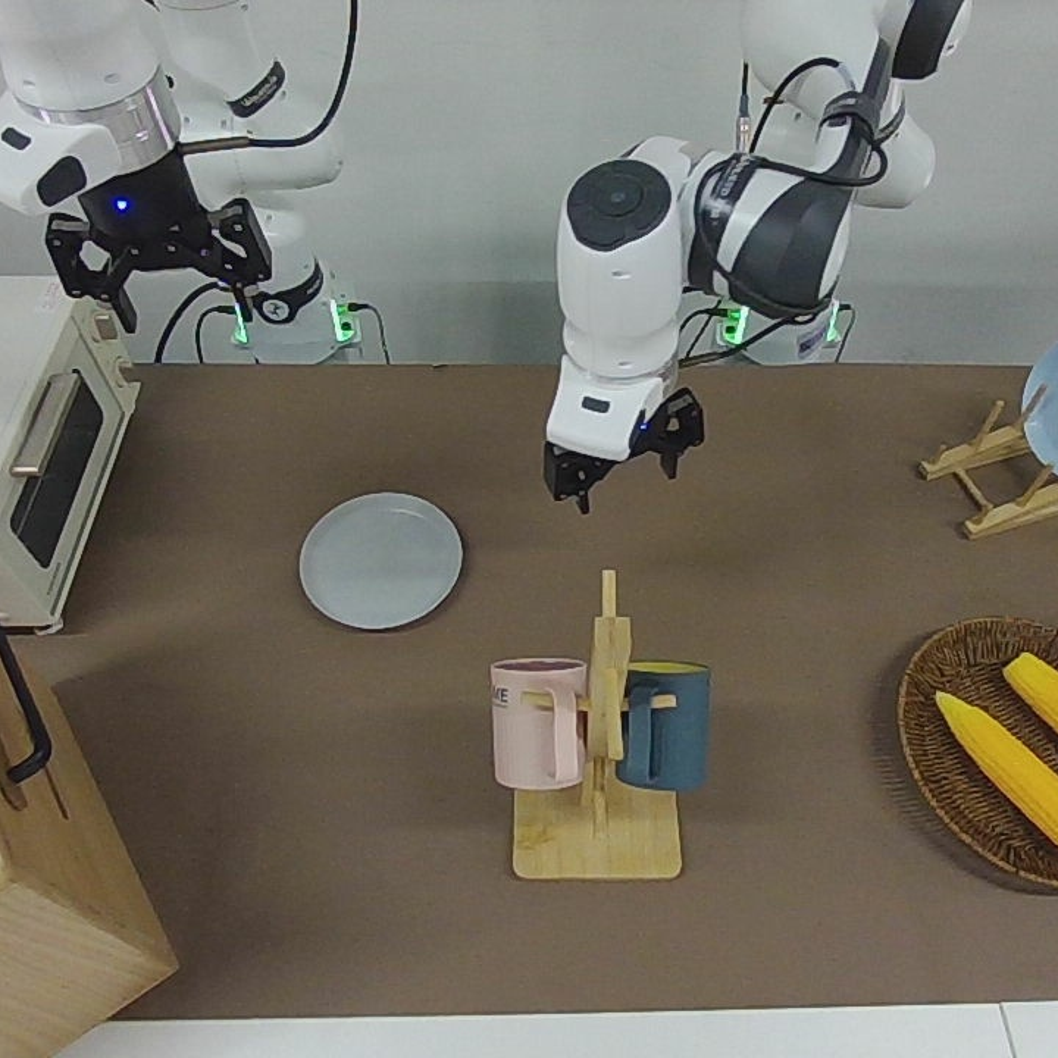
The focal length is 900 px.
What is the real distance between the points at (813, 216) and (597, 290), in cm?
15.6
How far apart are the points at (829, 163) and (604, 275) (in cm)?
19.6
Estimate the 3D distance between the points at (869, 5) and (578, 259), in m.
0.34
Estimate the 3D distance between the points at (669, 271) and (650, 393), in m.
0.10
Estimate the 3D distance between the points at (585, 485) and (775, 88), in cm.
37.4
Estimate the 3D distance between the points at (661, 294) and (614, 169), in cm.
8.7
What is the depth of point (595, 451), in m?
0.69
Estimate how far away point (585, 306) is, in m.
0.62
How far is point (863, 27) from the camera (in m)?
0.69
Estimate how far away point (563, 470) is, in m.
0.79
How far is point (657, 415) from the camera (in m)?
0.75
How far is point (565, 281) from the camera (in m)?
0.62
